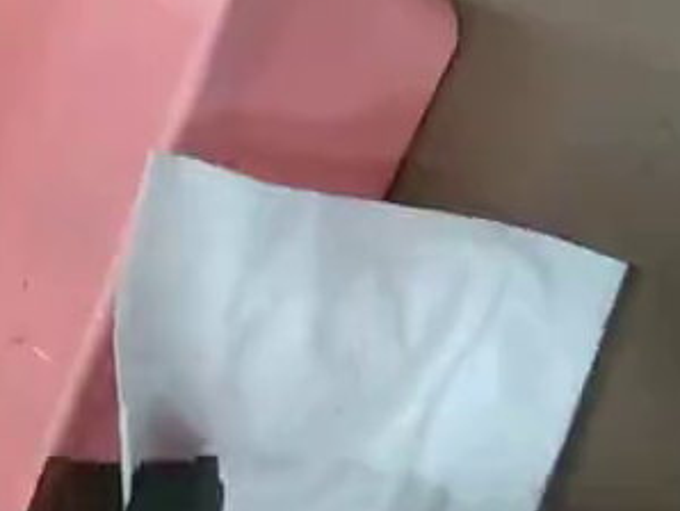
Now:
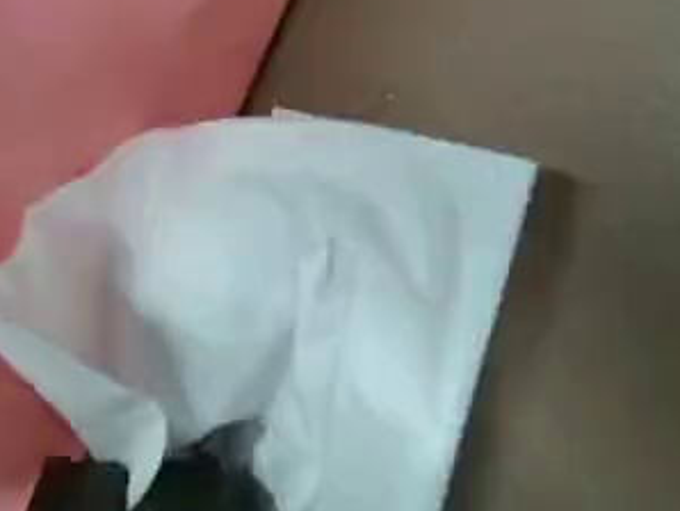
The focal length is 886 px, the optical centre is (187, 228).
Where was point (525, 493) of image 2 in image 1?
[588, 470]
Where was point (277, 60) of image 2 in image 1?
[399, 183]
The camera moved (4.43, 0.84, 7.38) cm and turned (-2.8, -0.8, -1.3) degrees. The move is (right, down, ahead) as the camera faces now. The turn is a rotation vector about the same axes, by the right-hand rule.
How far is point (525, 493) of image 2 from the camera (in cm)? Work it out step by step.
Same point in image 1: (588, 470)
Lens distortion: small
Corrected for the turn = (588, 470) rotated by (2.8, 0.8, 1.3) degrees = (593, 434)
Disparity in x = 593 - 525 = 68 px
Pixels from centre = 593 - 187 = 406 px
Depth = (focal length * move right - pixels from centre * move ahead) / disparity = (886 * 4.43 - 406 * 7.38) / 68 = (3924.98 - 2996.28) / 68 = 928.7 / 68 = 13.7 cm
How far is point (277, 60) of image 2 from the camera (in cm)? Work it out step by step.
Same point in image 1: (399, 183)
Lens distortion: small
Corrected for the turn = (399, 183) rotated by (2.8, 0.8, 1.3) degrees = (414, 144)
Disparity in x = 414 - 277 = 137 px
Pixels from centre = 414 - 187 = 227 px
Depth = (focal length * move right - pixels from centre * move ahead) / disparity = (886 * 4.43 - 227 * 7.38) / 137 = (3924.98 - 1675.26) / 137 = 2249.72 / 137 = 16.4 cm
